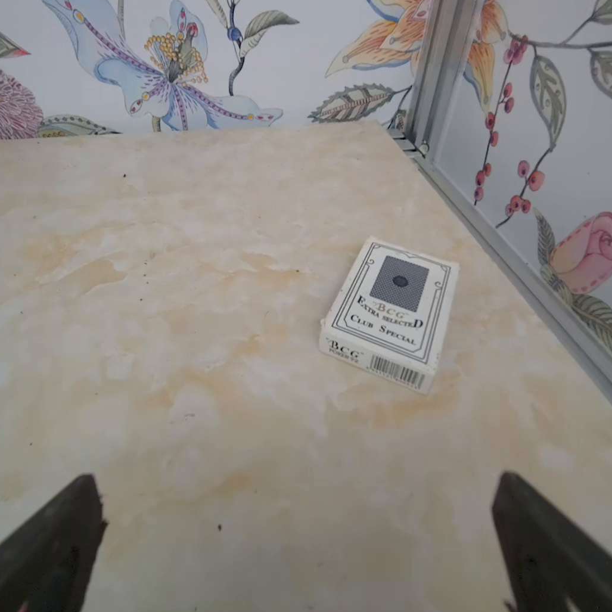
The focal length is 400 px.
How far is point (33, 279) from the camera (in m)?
0.270
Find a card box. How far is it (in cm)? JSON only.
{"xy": [391, 311], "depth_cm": 23.8}
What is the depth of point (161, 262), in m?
0.289
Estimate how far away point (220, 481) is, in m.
0.185
